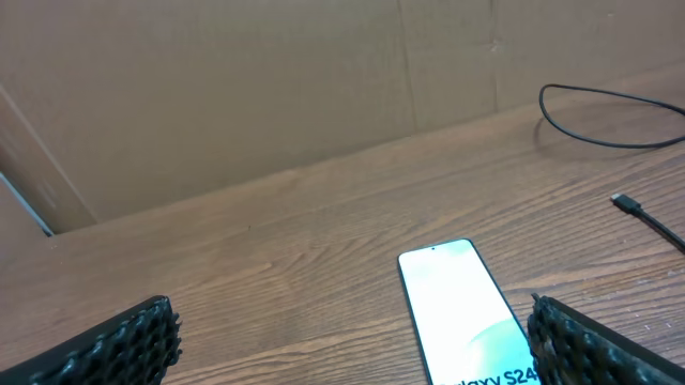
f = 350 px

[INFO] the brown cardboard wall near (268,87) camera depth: 58 cm
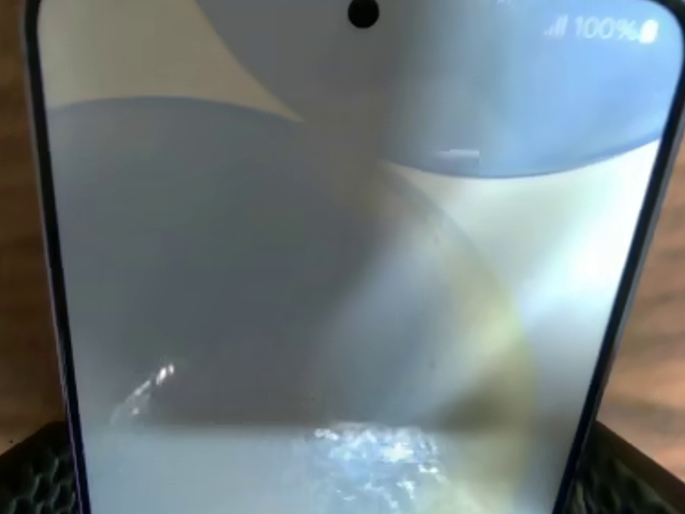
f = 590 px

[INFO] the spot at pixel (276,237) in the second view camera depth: 7 cm
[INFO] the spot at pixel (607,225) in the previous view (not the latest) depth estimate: 33 cm
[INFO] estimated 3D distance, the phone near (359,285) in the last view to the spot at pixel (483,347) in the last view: 2 cm
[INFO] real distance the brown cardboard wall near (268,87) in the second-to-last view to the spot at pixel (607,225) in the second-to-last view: 50 cm
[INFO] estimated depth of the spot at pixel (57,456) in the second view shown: 8 cm
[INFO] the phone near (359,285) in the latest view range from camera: 7 cm
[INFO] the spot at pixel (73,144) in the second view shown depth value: 6 cm
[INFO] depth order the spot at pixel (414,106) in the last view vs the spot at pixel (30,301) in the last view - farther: the spot at pixel (30,301) in the last view
